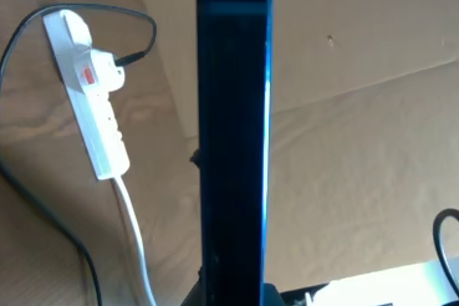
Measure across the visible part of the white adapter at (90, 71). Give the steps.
True span ≈ 20.5 cm
Edge pixels: (70, 12), (126, 170)
Apparent span = √((126 - 70)² + (170 - 12)²) = 168 px
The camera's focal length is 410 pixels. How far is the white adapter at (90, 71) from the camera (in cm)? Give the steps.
Depth = focal length · true span / apparent span = 410 · 20.5 / 168 = 50.0 cm
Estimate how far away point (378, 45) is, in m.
0.85
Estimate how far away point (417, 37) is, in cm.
83.6
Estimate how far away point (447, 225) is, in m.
0.88
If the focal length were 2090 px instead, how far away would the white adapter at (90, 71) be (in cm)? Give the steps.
Depth = focal length · true span / apparent span = 2090 · 20.5 / 168 = 255.0 cm
